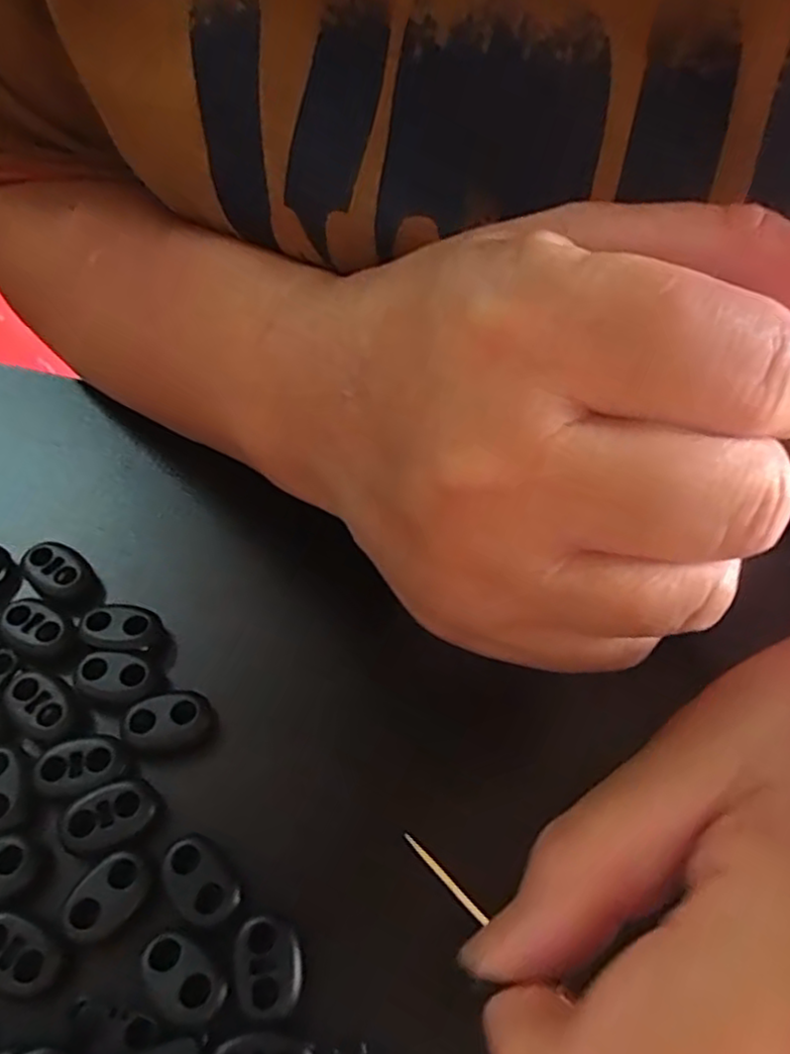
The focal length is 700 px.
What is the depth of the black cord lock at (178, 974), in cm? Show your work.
Opposite edges: (151, 940), (206, 1023)
Real span ≈ 2.1 cm
Span in pixels = √((206 - 151)² + (1023 - 940)²) = 100 px
Distance = focal length · real span / span in pixels = 700 · 2.1 / 100 = 14.7 cm
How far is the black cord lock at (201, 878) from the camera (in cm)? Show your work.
Opposite edges: (170, 847), (227, 921)
Real span ≈ 2.1 cm
Span in pixels = √((227 - 170)² + (921 - 847)²) = 93 px
Distance = focal length · real span / span in pixels = 700 · 2.1 / 93 = 15.8 cm
